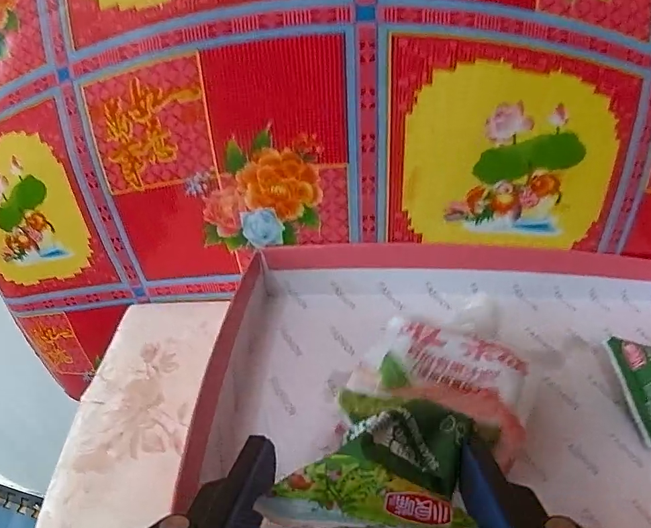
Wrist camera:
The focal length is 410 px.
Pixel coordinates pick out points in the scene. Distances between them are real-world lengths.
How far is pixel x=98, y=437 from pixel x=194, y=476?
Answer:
Just about 74 mm.
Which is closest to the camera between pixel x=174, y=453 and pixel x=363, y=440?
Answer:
Pixel x=363, y=440 is nearer.
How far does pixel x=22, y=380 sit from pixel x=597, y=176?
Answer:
Estimated: 525 mm.
